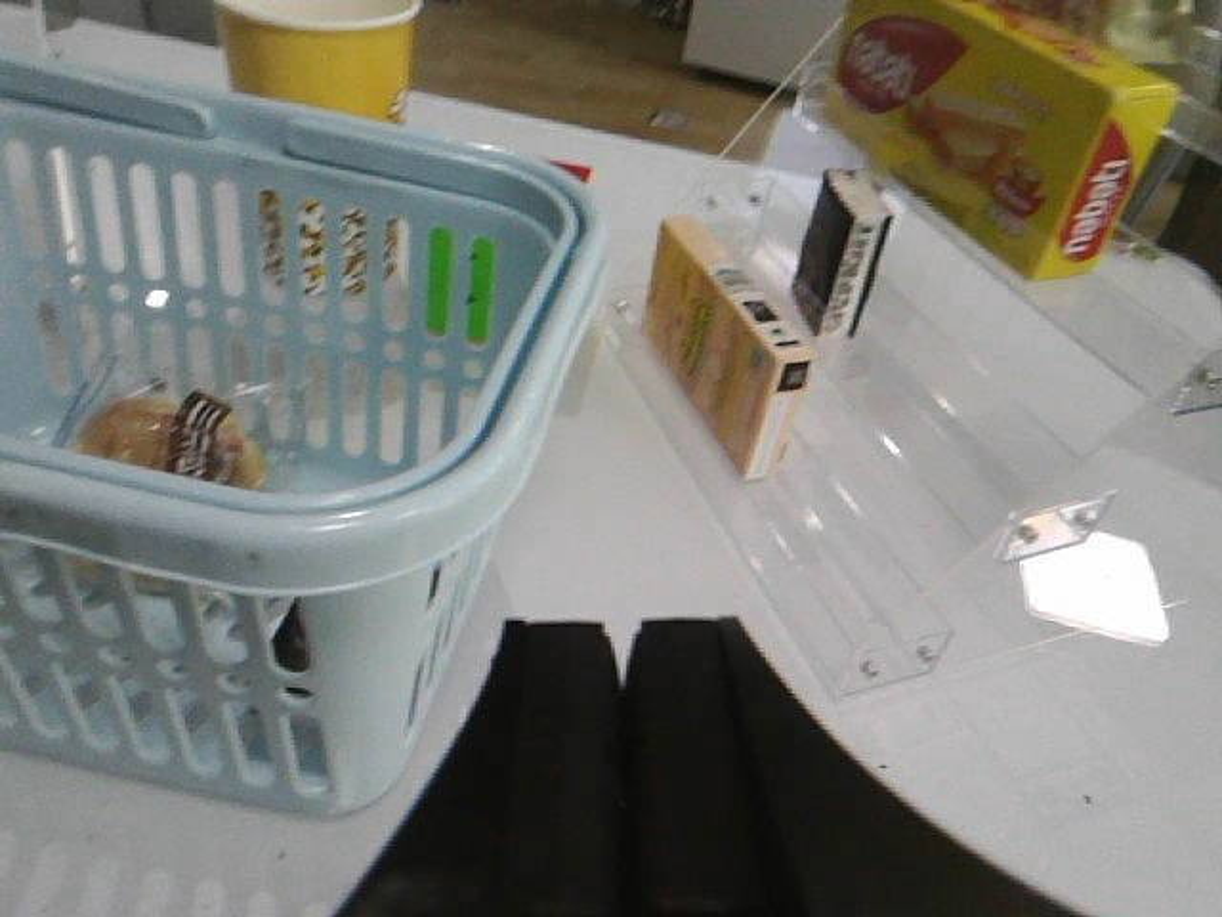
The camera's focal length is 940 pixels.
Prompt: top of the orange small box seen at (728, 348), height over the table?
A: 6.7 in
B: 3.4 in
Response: B

